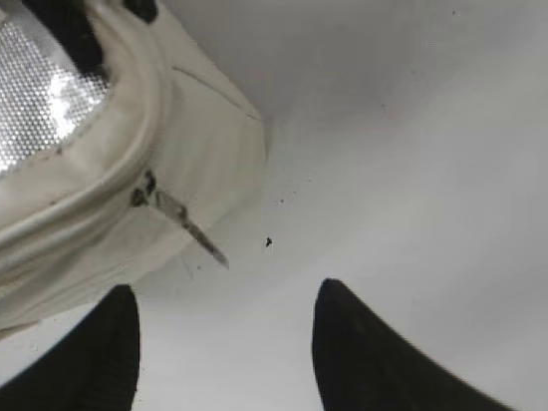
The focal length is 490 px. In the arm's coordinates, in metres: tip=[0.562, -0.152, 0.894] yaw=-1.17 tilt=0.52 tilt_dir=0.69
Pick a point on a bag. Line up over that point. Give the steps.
Bag: at (77, 130)
Where the gripper would land: (260, 290)
Error right in the image ≈ -0.032 m
Error up in the image ≈ 0.046 m
Image right, in the arm's axes = (cos(yaw), sin(yaw)) = (cos(-1.17), sin(-1.17)) = (0.390, -0.921)
Image up, in the arm's axes = (-sin(yaw), cos(yaw)) = (0.921, 0.390)
Move = error right * image right + error up * image up = -0.032 * (0.390, -0.921) + 0.046 * (0.921, 0.390) = (0.030, 0.047) m
New position = tip + move = (0.562, -0.152) + (0.030, 0.047) = (0.592, -0.105) m
Length of the move = sqrt(0.030^2 + 0.047^2) = 0.056 m
Lined up before moving (within 0.02 m)? 0.056 >= 0.02, so no
